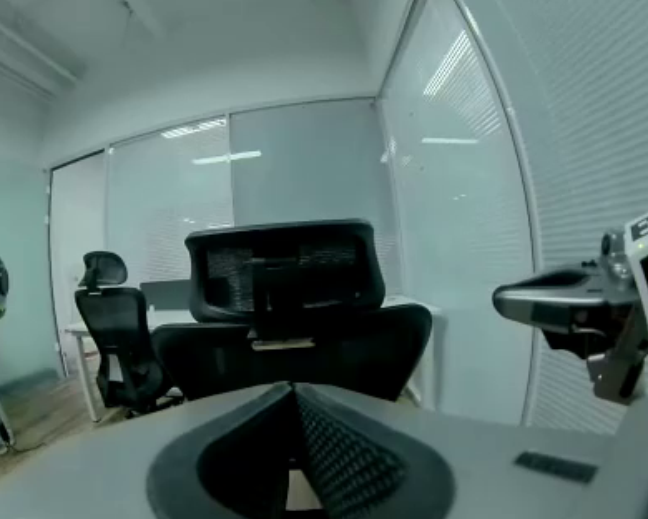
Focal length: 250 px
Looking at this photo, what's the depth of the spot at pixel x=223, y=173?
Approximately 1.90 m.
Judge whether the spot at pixel x=130, y=84 lies more than 1.4 m away from the camera. Yes or no?
Yes
Tell me the distance from the viewpoint to the spot at pixel x=316, y=98.
1.94 m, roughly.
